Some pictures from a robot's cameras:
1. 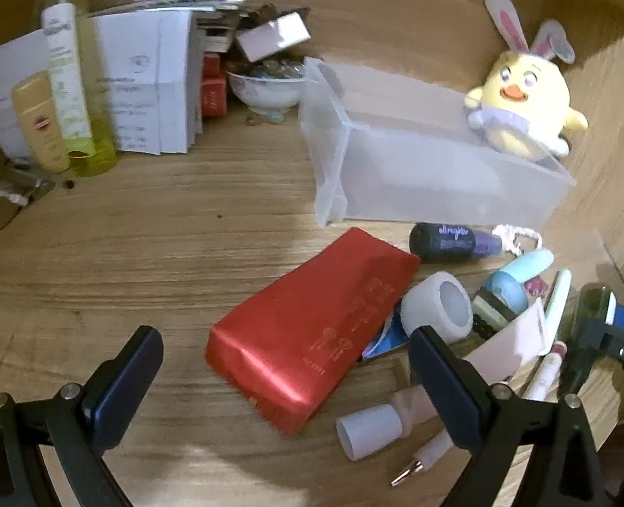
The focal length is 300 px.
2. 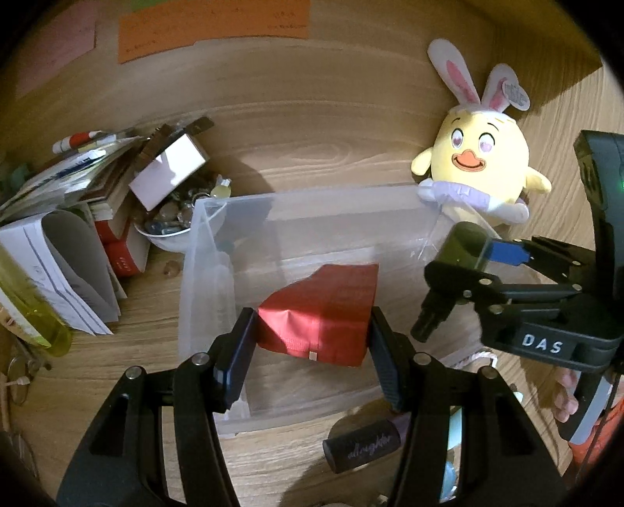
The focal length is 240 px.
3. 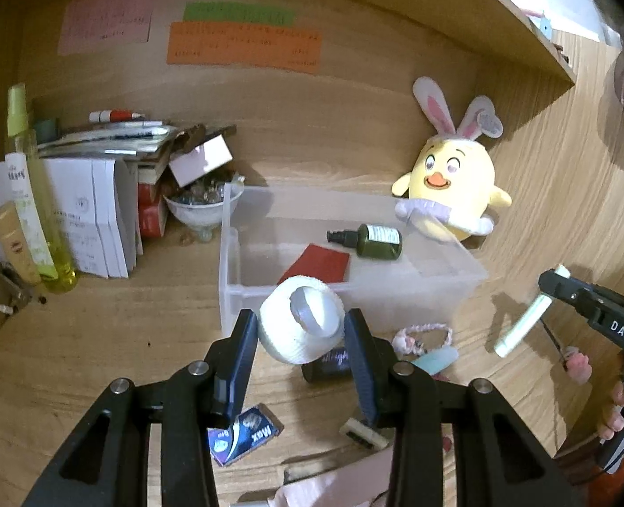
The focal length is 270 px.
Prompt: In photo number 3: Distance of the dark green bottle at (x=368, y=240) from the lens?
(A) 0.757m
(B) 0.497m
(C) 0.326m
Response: C

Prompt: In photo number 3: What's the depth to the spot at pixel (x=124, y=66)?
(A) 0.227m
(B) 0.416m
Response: A

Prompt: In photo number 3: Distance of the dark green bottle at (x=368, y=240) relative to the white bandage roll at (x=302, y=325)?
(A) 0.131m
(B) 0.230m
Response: B

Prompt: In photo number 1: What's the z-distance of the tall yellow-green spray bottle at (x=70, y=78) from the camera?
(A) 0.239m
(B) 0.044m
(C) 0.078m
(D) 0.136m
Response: D

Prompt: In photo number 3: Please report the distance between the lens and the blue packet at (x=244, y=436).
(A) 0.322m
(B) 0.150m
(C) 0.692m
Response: B

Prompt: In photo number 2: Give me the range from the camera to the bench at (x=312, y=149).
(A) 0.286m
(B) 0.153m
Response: A

